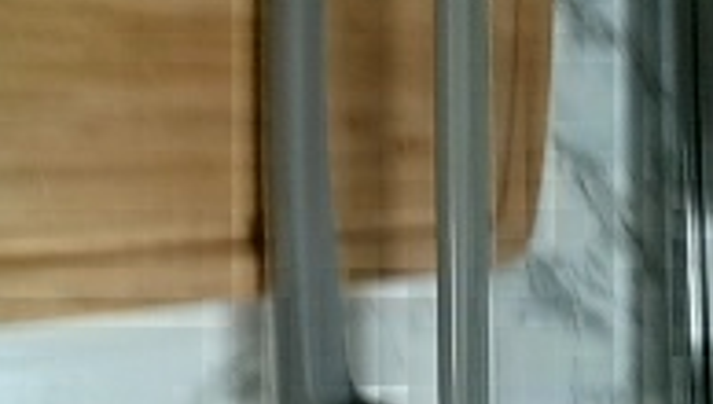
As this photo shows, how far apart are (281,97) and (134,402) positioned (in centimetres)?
9.4

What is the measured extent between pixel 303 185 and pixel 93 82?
0.062 meters

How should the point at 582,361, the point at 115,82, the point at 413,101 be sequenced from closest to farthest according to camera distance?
the point at 115,82 < the point at 413,101 < the point at 582,361

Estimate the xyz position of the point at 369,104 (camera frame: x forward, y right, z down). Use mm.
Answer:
(348, 4, -30)

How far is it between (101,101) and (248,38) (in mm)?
47

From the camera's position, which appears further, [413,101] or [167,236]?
[413,101]

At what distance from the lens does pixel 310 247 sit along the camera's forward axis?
1.041ft

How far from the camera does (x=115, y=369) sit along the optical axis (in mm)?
323

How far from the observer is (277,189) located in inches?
12.52

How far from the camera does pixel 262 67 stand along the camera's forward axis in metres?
0.324

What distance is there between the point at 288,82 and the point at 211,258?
0.053 m

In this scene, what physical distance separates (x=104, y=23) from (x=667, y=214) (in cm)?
24.5

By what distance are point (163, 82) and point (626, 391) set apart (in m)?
0.224

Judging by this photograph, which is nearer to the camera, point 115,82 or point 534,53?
point 115,82

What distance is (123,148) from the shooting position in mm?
306

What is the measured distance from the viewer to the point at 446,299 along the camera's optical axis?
29.0 cm

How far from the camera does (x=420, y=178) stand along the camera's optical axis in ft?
1.180

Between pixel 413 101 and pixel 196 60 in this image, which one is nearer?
pixel 196 60

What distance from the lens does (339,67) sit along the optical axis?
0.343 metres

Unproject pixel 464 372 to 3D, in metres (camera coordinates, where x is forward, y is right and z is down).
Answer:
(0.291, 0.028, 0.043)

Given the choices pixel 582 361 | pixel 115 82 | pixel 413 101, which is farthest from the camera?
pixel 582 361

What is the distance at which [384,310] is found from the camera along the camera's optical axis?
37.2cm

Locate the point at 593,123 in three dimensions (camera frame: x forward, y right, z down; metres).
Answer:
(0.428, 0.091, -0.030)
